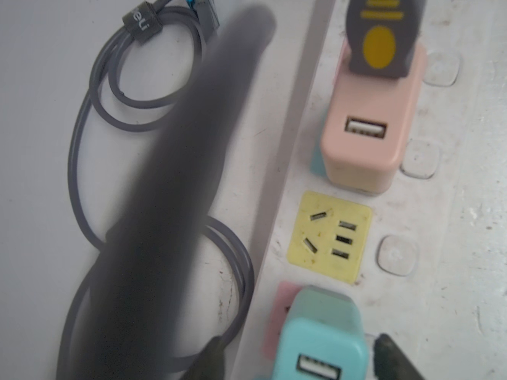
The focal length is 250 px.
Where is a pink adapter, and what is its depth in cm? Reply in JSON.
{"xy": [371, 113], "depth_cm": 9.2}
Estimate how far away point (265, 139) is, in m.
0.17
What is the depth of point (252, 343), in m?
0.13
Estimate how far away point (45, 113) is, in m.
0.23
